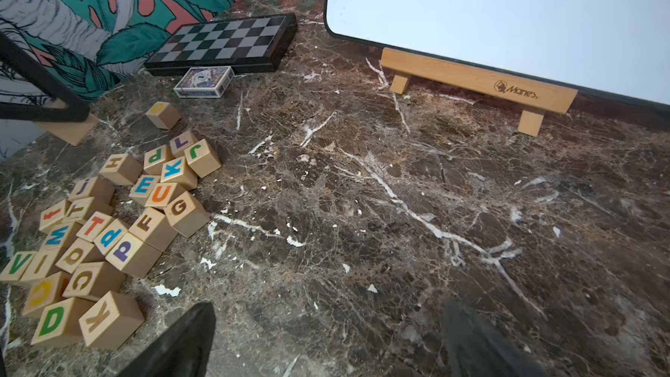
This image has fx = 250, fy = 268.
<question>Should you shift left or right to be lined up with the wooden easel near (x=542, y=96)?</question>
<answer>From what I can see, right.</answer>
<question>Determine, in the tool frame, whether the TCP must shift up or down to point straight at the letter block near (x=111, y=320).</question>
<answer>Move the gripper down.</answer>
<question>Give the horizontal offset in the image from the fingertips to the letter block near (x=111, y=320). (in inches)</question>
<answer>It's 7.2 inches left.</answer>
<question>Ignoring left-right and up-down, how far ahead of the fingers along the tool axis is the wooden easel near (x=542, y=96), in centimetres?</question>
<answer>The wooden easel near (x=542, y=96) is 18.5 centimetres ahead.</answer>
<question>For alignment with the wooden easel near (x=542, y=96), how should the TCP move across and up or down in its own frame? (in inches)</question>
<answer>It's 8.2 inches right and 1.5 inches up.</answer>
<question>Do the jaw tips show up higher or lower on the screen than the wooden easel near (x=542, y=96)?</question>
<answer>The jaw tips are lower in the 2D image.</answer>
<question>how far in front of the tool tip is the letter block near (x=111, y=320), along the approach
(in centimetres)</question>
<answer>7.5 centimetres.</answer>
